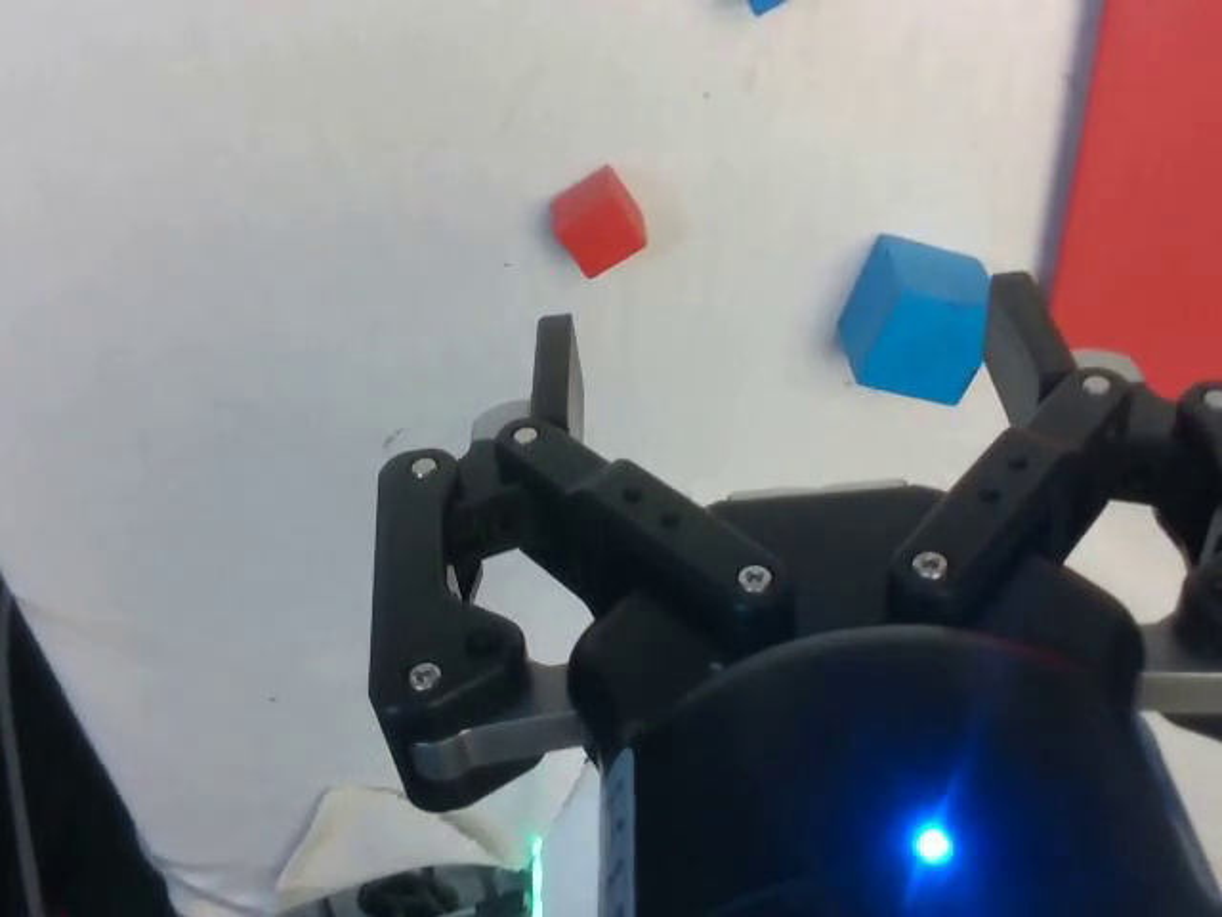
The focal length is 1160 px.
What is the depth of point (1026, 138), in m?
0.49
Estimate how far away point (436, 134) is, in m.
0.48
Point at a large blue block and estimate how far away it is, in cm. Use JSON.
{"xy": [915, 319], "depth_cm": 48.0}
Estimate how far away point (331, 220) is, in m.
0.51
